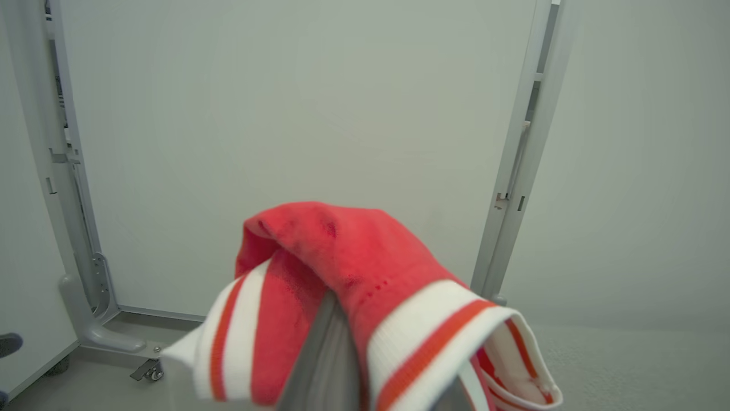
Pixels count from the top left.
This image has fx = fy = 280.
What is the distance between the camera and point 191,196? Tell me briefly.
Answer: The camera sees point 191,196 at a depth of 64.8 centimeters.
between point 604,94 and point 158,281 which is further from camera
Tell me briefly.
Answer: Of point 604,94 and point 158,281, the one sitting further away is point 158,281.
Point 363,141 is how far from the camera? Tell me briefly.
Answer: In camera coordinates, point 363,141 has a depth of 60.3 centimeters.
